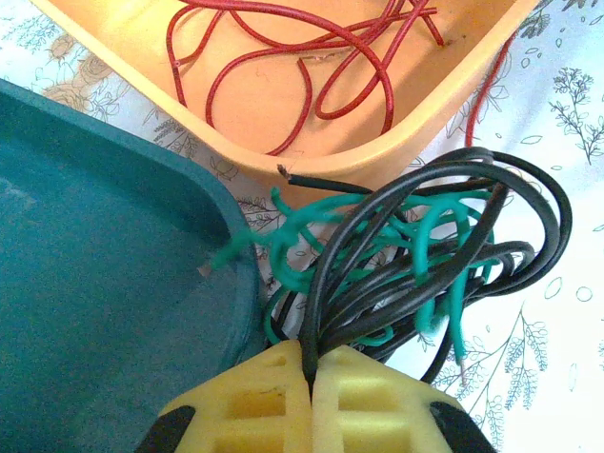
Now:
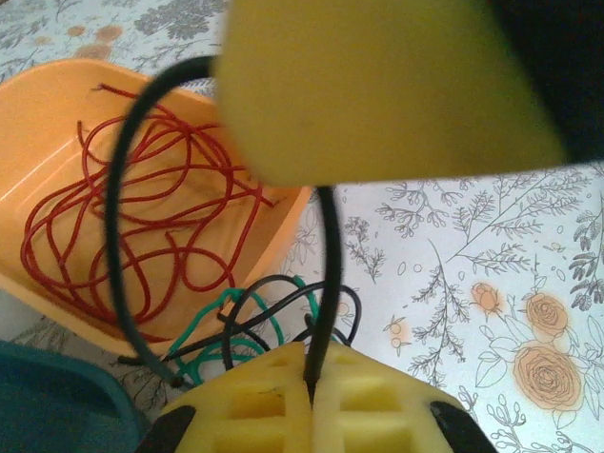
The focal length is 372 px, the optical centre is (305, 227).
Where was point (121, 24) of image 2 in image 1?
out of view
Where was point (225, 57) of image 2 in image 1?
moved
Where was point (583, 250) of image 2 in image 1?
out of view
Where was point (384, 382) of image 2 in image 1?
on the gripper
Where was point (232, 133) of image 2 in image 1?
moved
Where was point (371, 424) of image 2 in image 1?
on the gripper
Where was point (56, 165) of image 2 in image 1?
out of view
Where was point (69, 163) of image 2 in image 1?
out of view
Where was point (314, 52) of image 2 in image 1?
out of view
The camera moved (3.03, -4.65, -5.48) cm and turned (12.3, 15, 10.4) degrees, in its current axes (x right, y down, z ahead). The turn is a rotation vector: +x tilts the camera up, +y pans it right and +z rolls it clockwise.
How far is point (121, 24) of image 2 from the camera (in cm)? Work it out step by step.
Same point in image 1: out of view, so can't triangulate
Depth by eye ≈ 42.4 cm
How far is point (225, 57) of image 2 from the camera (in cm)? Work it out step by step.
Same point in image 1: it moved, so can't triangulate
Depth by eye ≈ 4.2 cm
